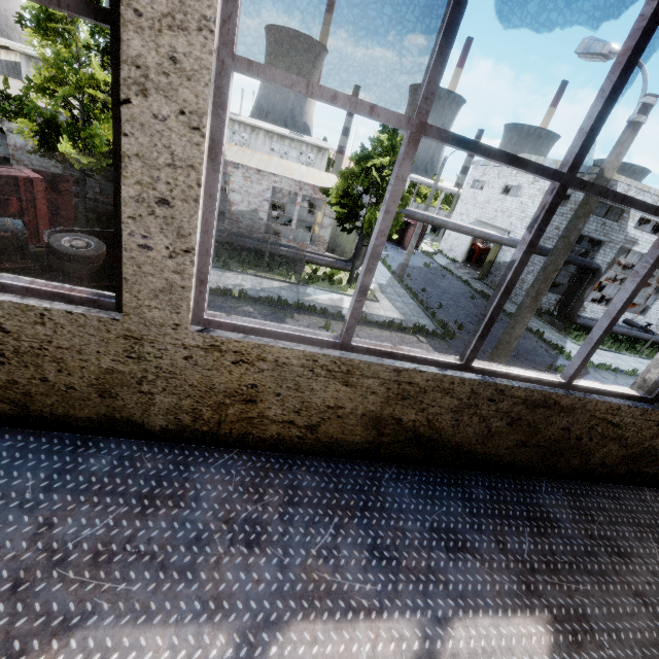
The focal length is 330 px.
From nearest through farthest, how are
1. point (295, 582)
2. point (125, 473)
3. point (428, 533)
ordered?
point (295, 582) < point (125, 473) < point (428, 533)

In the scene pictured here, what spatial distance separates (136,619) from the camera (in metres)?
1.46

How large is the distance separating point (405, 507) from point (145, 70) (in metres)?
2.83

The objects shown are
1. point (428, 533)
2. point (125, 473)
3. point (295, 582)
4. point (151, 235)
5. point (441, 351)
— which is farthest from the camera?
point (441, 351)

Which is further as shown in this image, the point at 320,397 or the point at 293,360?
the point at 320,397

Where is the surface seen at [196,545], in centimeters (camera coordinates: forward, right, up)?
(178, -72, -116)

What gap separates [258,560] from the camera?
1.79 metres

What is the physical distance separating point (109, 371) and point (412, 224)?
129 feet

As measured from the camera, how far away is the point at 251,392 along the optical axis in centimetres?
217

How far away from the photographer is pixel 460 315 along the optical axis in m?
22.0

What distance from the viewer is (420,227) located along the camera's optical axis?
80.7 ft

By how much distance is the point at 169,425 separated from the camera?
2.22 m

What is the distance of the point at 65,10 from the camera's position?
1.29m

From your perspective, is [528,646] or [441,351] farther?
[441,351]

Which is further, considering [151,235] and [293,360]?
[293,360]

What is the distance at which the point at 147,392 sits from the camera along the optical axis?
2.07m

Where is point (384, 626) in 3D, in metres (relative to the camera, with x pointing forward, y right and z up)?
(1.68, 0.28, -1.52)

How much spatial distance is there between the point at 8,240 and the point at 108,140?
10253 millimetres

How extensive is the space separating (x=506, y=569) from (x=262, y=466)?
173 cm

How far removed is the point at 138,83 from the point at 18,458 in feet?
6.97

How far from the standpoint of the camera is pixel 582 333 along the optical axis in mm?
25828

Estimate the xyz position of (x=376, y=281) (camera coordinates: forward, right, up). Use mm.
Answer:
(23766, 3379, 3453)

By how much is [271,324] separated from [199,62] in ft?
4.31
